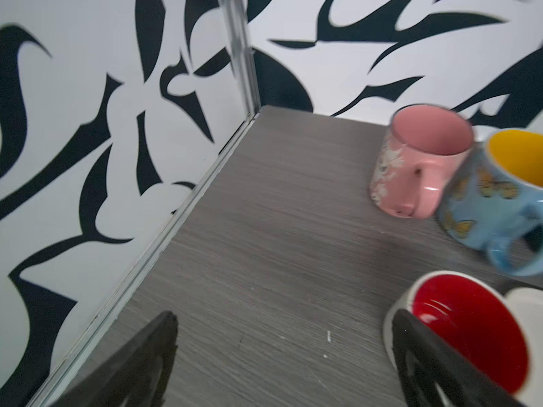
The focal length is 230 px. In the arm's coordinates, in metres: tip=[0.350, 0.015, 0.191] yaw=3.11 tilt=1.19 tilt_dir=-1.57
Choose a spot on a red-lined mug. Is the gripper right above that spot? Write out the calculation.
Red-lined mug: at (455, 304)
Spot straight below the gripper: (292, 374)
Gap right in the image ≈ 0.151 m
Gap up in the image ≈ 0.041 m
Image right, in the arm's axes = (cos(yaw), sin(yaw)) = (cos(3.11), sin(3.11)) = (-1.000, 0.032)
Image up, in the arm's axes = (-sin(yaw), cos(yaw)) = (-0.032, -1.000)
Move = gap right × image right + gap up × image up = 0.151 × (-1.000, 0.032) + 0.041 × (-0.032, -1.000) = (-0.152, -0.036) m
Goal = tip + move = (0.350, 0.015) + (-0.152, -0.036) = (0.198, -0.021) m
Length of the move = √((-0.152)² + (-0.036)²) = 0.156 m
Lined up (within 0.02 m)? 0.156 ≥ 0.02, so no
